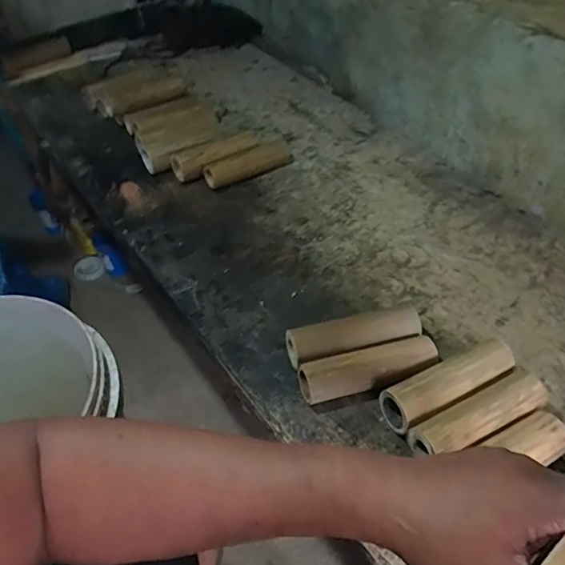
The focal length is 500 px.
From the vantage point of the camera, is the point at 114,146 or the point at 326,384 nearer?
the point at 326,384

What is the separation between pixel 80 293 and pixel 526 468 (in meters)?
1.344

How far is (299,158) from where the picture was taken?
3.470 ft

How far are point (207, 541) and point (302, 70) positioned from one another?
124.0 cm

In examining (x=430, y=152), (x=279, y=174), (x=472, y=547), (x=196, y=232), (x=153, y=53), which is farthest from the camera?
(x=153, y=53)

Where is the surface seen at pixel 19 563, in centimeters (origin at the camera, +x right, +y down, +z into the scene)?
(-15.0, 16.1, 28.6)

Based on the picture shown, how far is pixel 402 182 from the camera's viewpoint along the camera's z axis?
1.021m

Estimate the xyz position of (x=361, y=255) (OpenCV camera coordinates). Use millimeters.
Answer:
(134, -46, 852)

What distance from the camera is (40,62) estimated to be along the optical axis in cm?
121.6

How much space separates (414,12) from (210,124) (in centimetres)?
47.8

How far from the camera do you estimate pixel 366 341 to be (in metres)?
0.659

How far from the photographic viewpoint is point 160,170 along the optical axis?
3.283ft

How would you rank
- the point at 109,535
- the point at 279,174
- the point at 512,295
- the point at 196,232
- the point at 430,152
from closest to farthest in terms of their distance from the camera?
1. the point at 109,535
2. the point at 512,295
3. the point at 196,232
4. the point at 279,174
5. the point at 430,152

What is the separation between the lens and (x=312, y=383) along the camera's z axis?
0.620 m

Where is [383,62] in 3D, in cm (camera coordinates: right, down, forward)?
(23.3, -50.6, 115.2)

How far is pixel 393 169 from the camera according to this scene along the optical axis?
1063mm

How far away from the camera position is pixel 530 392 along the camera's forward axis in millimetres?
607

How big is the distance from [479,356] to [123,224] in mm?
663

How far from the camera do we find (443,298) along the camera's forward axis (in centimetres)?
78.6

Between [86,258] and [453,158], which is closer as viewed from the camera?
[453,158]

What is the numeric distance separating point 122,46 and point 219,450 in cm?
131.1

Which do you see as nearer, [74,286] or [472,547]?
[472,547]

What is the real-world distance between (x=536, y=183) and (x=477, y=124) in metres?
0.168
